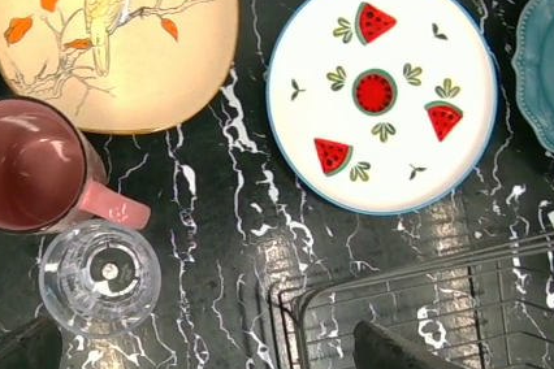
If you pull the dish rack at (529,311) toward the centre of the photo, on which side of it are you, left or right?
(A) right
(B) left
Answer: B
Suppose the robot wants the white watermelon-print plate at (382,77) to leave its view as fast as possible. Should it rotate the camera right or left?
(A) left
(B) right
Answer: A
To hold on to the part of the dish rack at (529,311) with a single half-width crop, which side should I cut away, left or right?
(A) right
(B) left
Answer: B
